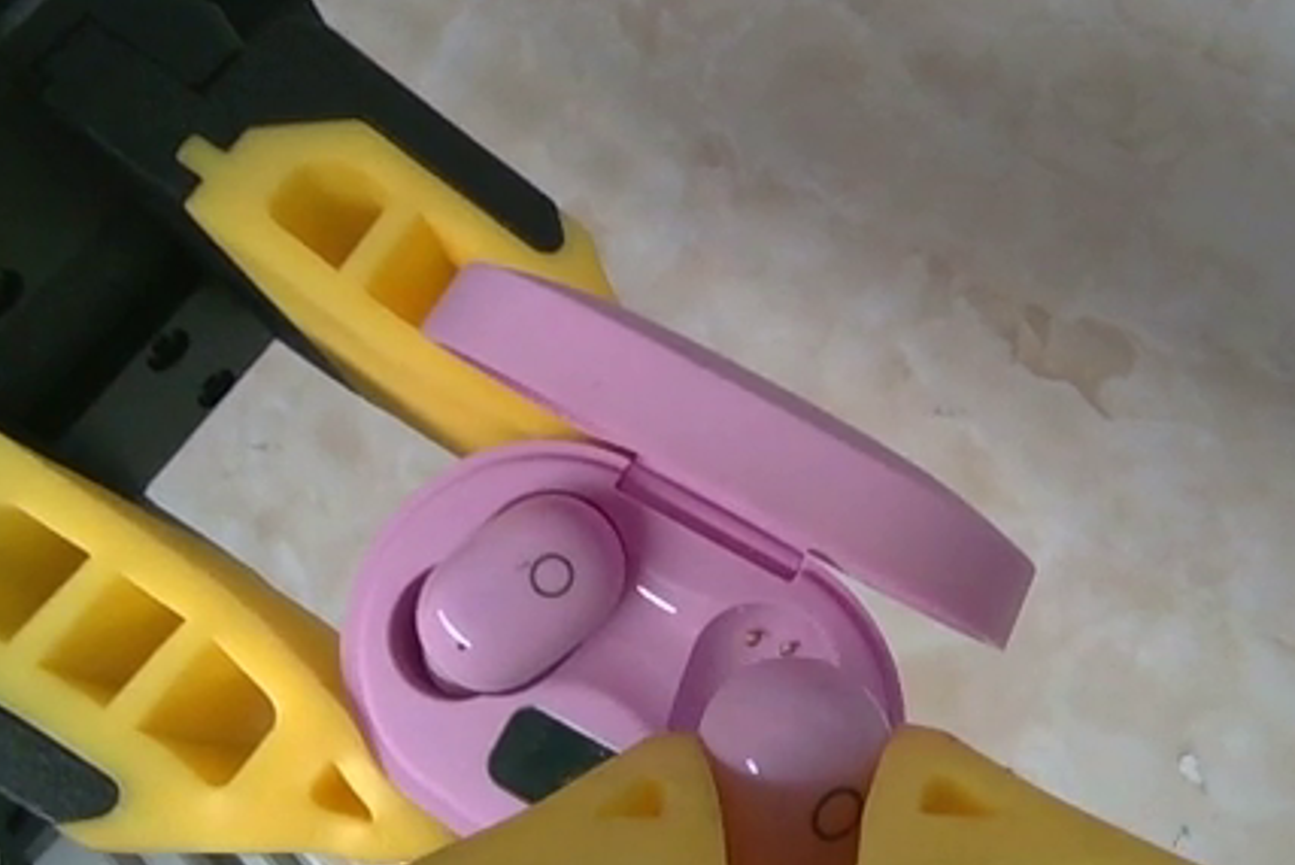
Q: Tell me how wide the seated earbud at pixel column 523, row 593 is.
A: 1.5 centimetres
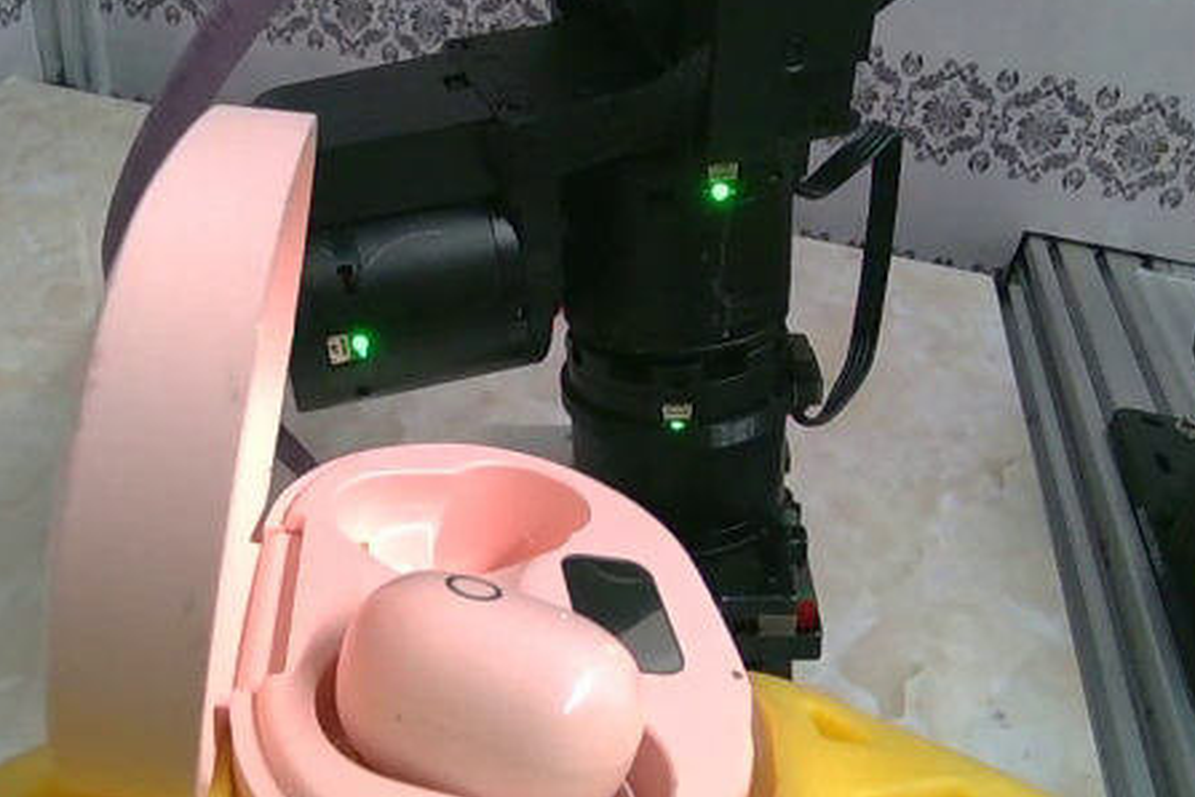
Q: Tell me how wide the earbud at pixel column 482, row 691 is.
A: 1.4 centimetres
